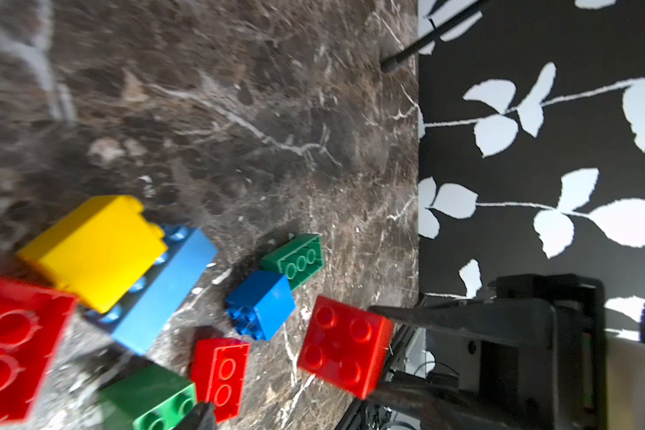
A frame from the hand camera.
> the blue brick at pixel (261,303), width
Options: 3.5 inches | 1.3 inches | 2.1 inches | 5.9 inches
2.1 inches
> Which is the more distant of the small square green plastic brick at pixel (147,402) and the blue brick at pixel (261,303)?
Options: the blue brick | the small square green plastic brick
the blue brick
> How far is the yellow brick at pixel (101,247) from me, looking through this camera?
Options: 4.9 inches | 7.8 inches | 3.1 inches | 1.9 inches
4.9 inches
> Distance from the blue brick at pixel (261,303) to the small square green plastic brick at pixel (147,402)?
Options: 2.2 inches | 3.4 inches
3.4 inches
